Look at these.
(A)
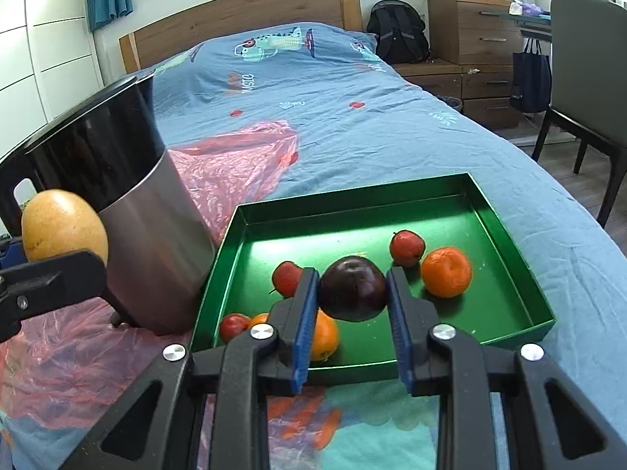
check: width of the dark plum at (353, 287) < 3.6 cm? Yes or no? Yes.
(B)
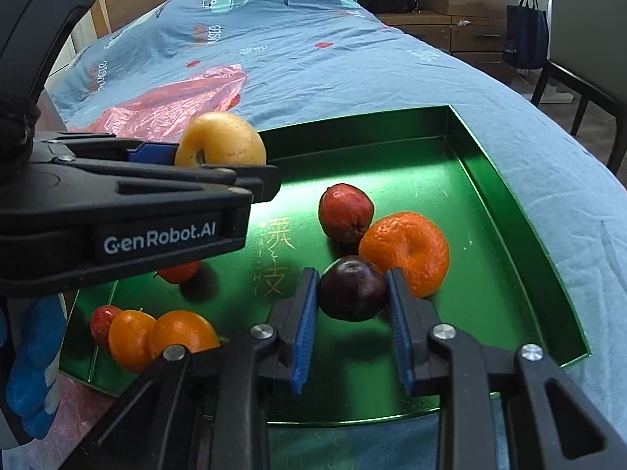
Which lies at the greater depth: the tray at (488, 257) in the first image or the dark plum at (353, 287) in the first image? That's the tray.
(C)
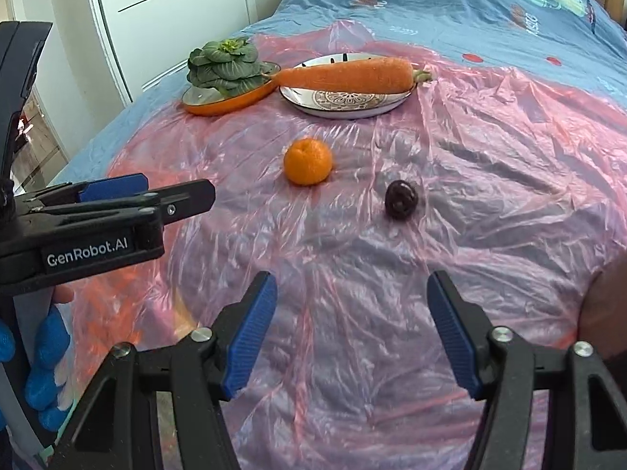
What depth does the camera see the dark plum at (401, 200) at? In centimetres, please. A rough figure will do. It's about 22 cm away.
